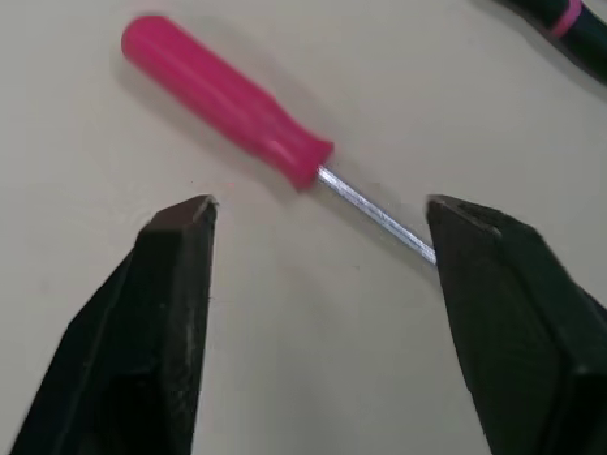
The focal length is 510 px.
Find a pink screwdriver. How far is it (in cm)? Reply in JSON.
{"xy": [224, 102], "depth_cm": 17.0}
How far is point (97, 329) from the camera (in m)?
0.065
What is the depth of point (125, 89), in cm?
20.0
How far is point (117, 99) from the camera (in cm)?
19.9
